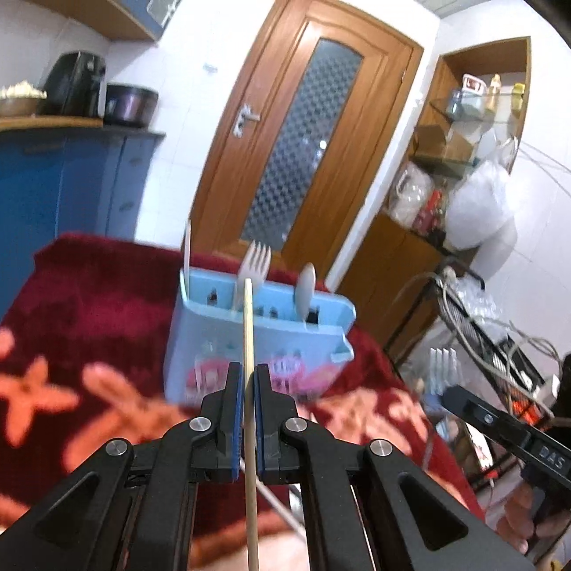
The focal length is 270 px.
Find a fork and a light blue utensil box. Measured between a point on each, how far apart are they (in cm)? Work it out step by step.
Fork: pixel (258, 258), depth ≈ 24.6 cm
Light blue utensil box: pixel (306, 355), depth ≈ 24.3 cm
Difference in the image plane ≈ 10.0 cm
Depth difference = 24.6 − 24.3 = 0.3 cm
Total distance = √(difference in the image plane² + depth difference²) = √(10.0² + 0.3²) = 10.0 cm
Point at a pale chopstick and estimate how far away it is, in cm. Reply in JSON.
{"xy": [248, 337], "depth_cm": 13.4}
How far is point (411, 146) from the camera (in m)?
1.04
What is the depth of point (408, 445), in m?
0.27
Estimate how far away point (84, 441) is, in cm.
16.6
